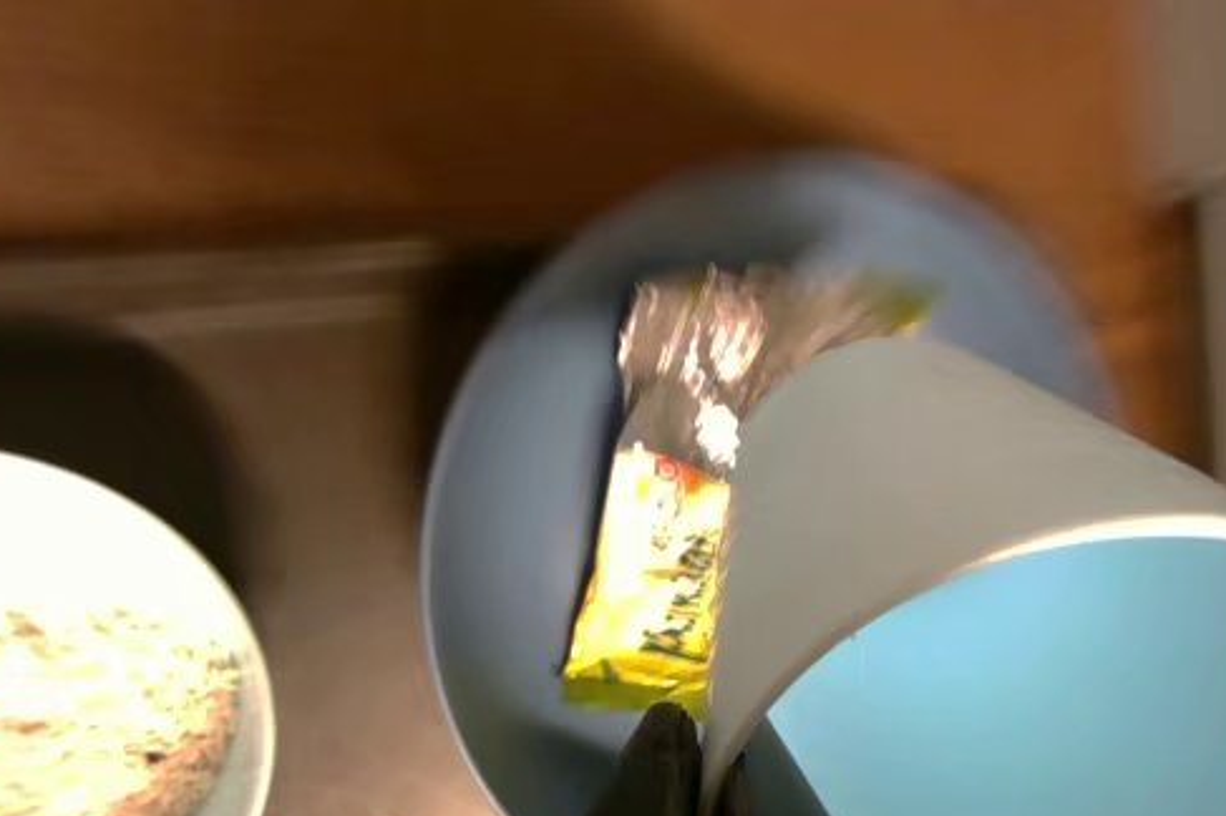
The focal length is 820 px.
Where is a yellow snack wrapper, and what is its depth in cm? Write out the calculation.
Pixel: (643, 633)
Opposite edges: (632, 708), (664, 458)
Size in pixels = sqrt((664 - 632)^2 + (708 - 458)^2) = 252 px
True size: about 7.3 cm
Depth = focal length * true size / size in pixels = 820 * 7.3 / 252 = 23.8 cm
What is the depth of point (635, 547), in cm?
23.4
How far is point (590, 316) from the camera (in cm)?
23.0
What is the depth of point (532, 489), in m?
0.229
